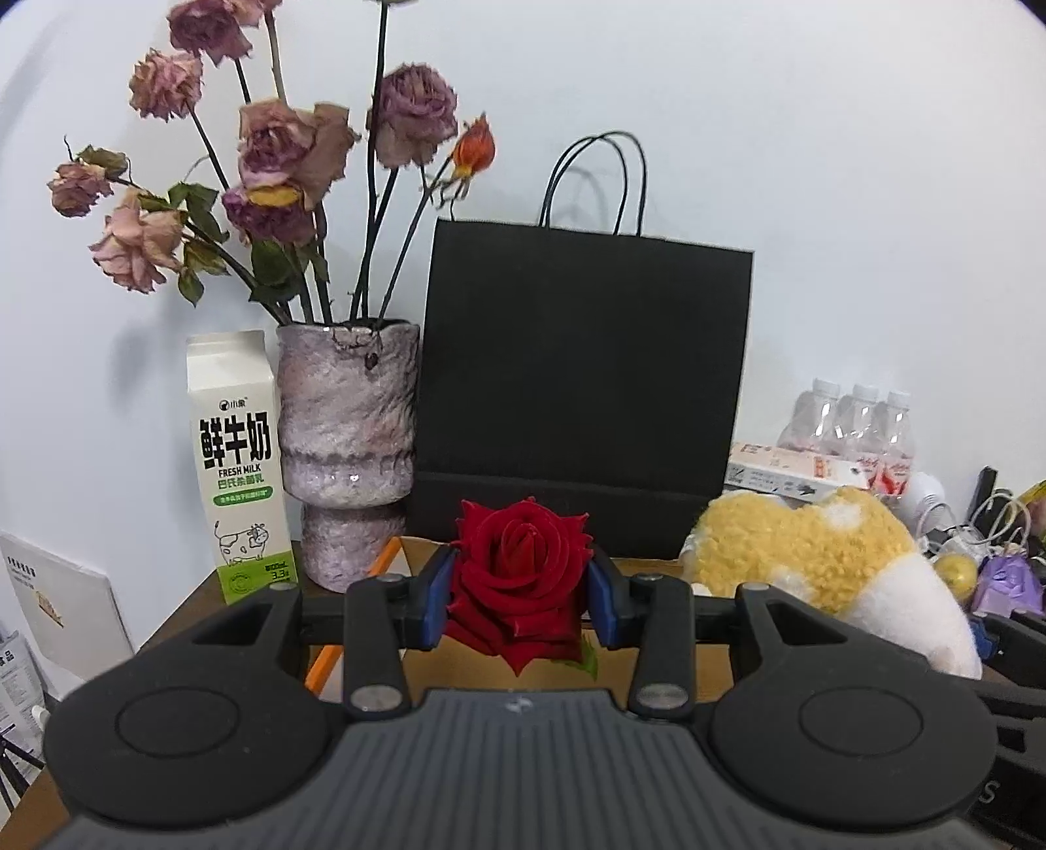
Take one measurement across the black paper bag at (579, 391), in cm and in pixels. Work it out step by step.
True span ≈ 24.7 cm
Opposite edges: (420, 375), (737, 408)
Span in the image = √((737 − 420)² + (408 − 375)²) = 319 px
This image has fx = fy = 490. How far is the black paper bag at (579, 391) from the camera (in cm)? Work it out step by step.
Depth = focal length × true span / span in the image = 490 × 24.7 / 319 = 37.9 cm
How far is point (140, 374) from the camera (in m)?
0.469
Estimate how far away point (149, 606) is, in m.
0.558
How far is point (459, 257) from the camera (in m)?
0.348
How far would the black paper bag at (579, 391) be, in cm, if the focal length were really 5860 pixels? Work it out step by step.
Depth = focal length × true span / span in the image = 5860 × 24.7 / 319 = 453.7 cm
